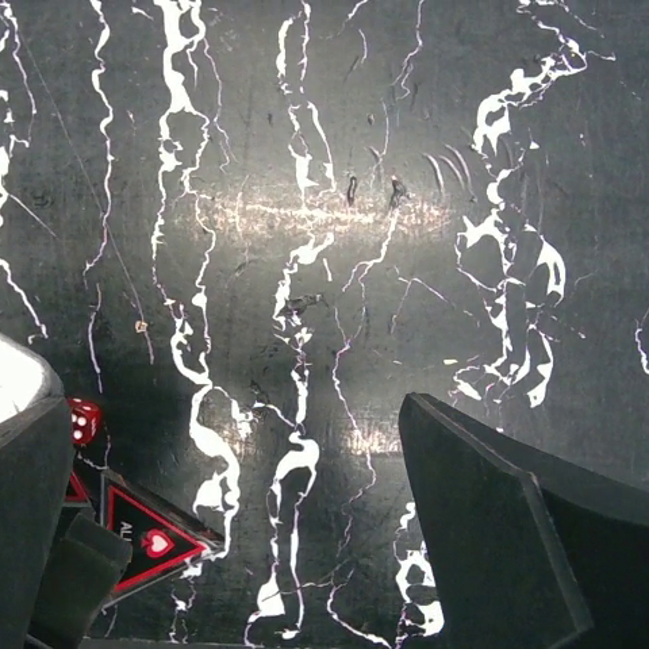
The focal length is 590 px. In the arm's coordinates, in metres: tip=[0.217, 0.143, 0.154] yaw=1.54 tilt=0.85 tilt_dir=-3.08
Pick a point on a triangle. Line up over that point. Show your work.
Triangle: pixel (165, 546)
Where the gripper would land: (254, 357)
Error right in the image ≈ -0.044 m
Error up in the image ≈ -0.093 m
Image right, in the arm's axes = (cos(yaw), sin(yaw)) = (cos(1.54), sin(1.54)) = (0.031, 1.000)
Image up, in the arm's axes = (-sin(yaw), cos(yaw)) = (-1.000, 0.031)
Move = error right × image right + error up × image up = -0.044 × (0.031, 1.000) + (-0.093) × (-1.000, 0.031) = (0.092, -0.047) m
Goal = tip + move = (0.217, 0.143) + (0.092, -0.047) = (0.309, 0.096) m
Length of the move = √(0.092² + (-0.047)²) = 0.103 m
Lined up before the move (within 0.02 m)? 0.103 ≥ 0.02, so no
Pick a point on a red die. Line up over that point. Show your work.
Red die: pixel (85, 411)
Where the gripper would land: (254, 357)
Error right in the image ≈ -0.079 m
Error up in the image ≈ -0.024 m
Image right, in the arm's axes = (cos(yaw), sin(yaw)) = (cos(1.54), sin(1.54)) = (0.031, 1.000)
Image up, in the arm's axes = (-sin(yaw), cos(yaw)) = (-1.000, 0.031)
Move = error right × image right + error up × image up = -0.079 × (0.031, 1.000) + (-0.024) × (-1.000, 0.031) = (0.022, -0.080) m
Goal = tip + move = (0.217, 0.143) + (0.022, -0.080) = (0.239, 0.063) m
Length of the move = √(0.022² + (-0.080)²) = 0.083 m
Lined up before the move (within 0.02 m)? 0.083 ≥ 0.02, so no
